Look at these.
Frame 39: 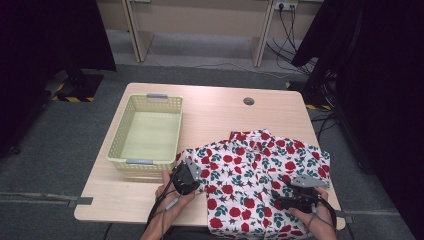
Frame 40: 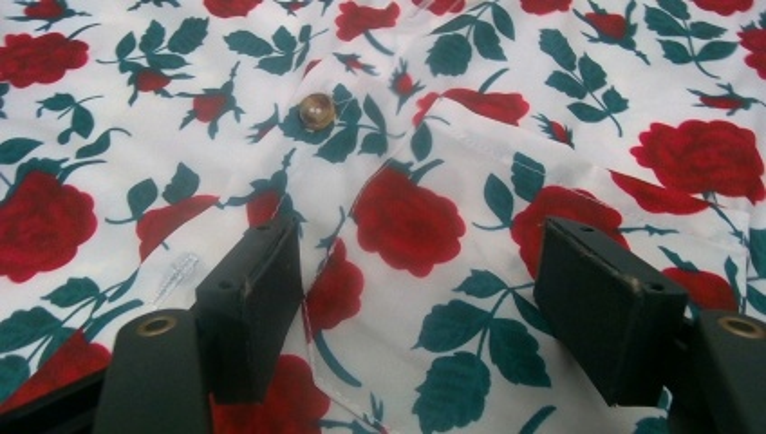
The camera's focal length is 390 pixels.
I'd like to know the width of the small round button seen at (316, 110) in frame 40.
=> 1.3 cm
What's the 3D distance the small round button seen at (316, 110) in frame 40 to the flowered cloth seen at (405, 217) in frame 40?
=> 5.3 cm
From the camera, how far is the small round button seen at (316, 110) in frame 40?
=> 14.7 cm
